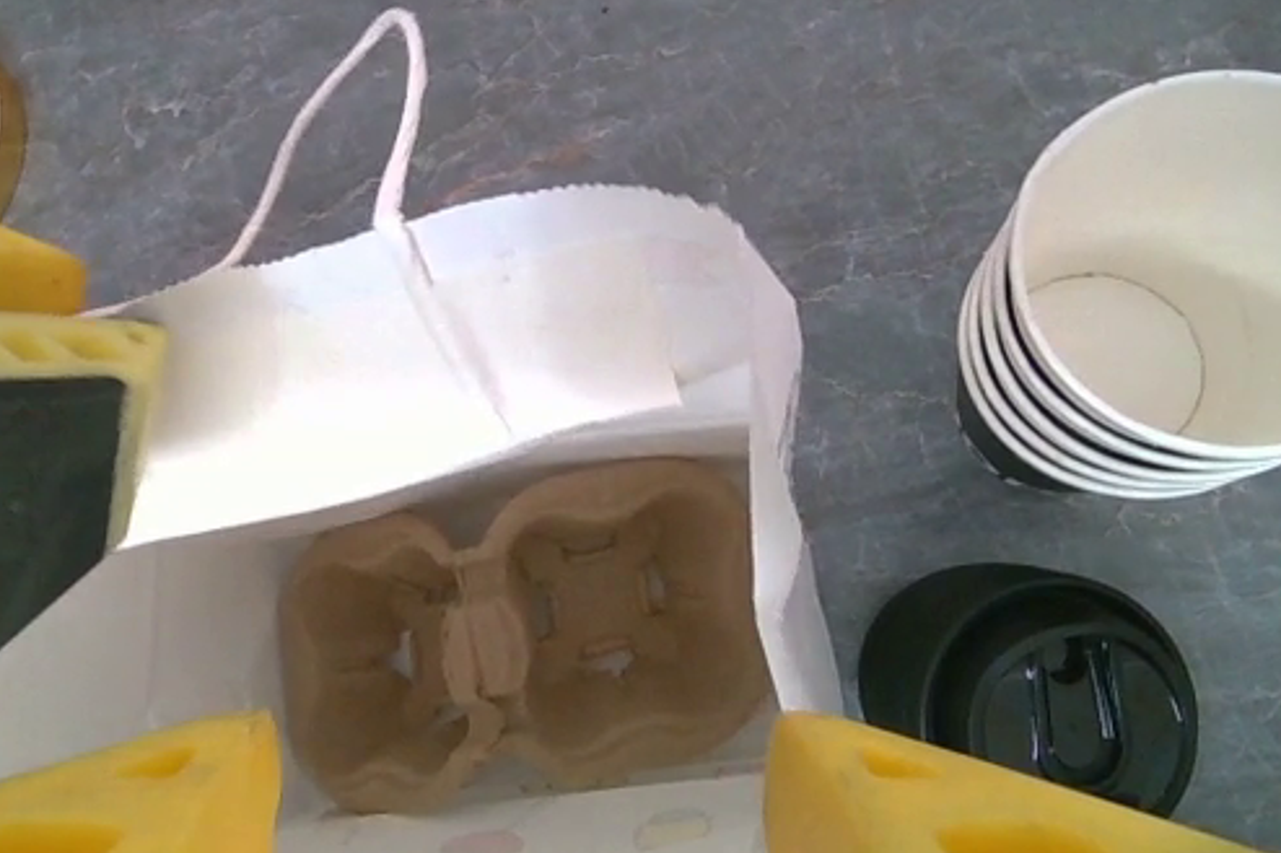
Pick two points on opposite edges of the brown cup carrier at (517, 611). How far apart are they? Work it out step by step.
True size ≈ 9.4 cm
Edge pixels: (501, 509), (543, 775)
Apparent size = √((543 - 501)² + (775 - 509)²) = 269 px
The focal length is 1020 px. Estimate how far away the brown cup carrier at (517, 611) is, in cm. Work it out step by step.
Depth = focal length × true size / apparent size = 1020 × 9.4 / 269 = 35.6 cm
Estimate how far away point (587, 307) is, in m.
0.185
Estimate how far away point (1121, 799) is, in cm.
29.6
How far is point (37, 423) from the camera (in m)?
0.141
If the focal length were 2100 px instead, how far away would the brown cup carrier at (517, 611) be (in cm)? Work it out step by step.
Depth = focal length × true size / apparent size = 2100 × 9.4 / 269 = 73.4 cm
